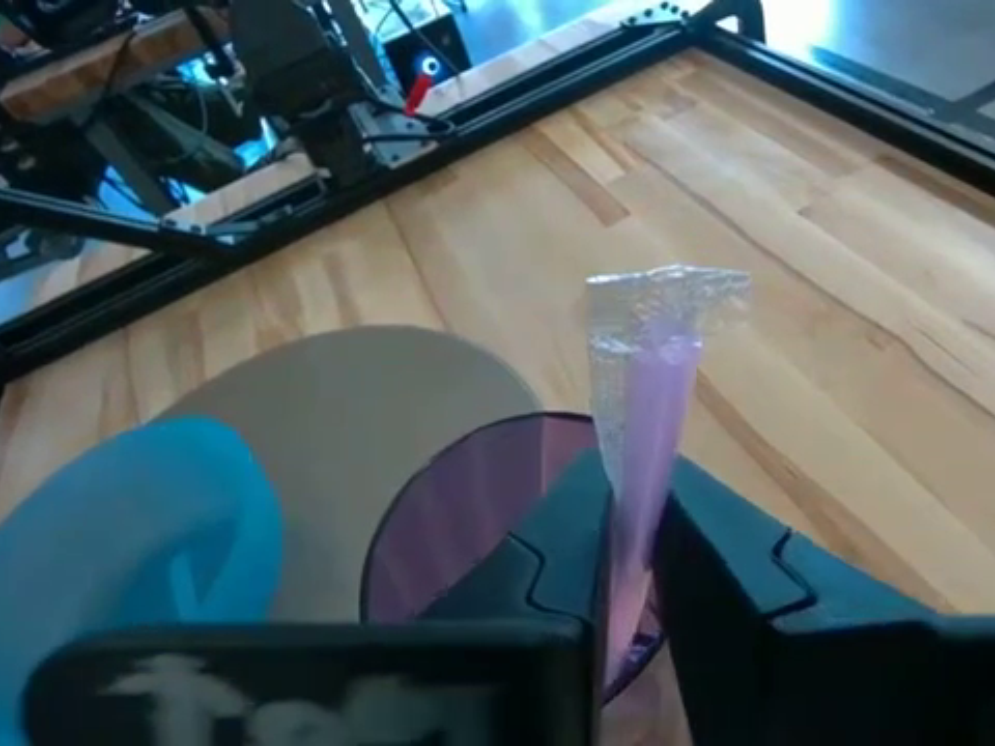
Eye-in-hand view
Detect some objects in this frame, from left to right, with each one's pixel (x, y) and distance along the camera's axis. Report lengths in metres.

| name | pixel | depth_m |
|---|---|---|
| beige round placemat | [336, 421] | 0.454 |
| purple bowl | [477, 490] | 0.205 |

